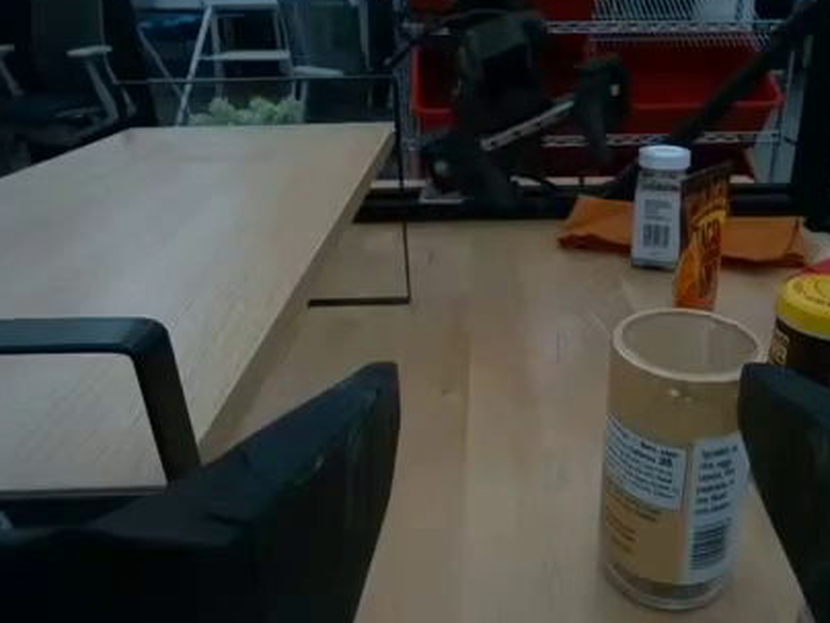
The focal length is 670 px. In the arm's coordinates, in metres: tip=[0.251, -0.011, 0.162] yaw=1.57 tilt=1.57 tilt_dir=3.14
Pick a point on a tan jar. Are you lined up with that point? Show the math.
Tan jar: at (676, 459)
Spot straight below the gripper: below the picture
Gap right in the picture ≈ 0.051 m
Gap up in the picture ≈ 0.110 m
Picture right, in the arm's axes = (cos(yaw), sin(yaw)) = (cos(1.57), sin(1.57)) = (0.001, 1.000)
Picture up, in the arm's axes = (-sin(yaw), cos(yaw)) = (-1.000, 0.001)
Move = gap right * picture right + gap up * picture up = 0.051 * (0.001, 1.000) + 0.110 * (-1.000, 0.001) = (-0.110, 0.051) m
Goal = tip + move = (0.251, -0.011) + (-0.110, 0.051) = (0.141, 0.040) m
Length of the move = sqrt((-0.110)^2 + 0.051^2) = 0.121 m
Lined up (within 0.02 m)? 0.121 >= 0.02, so no
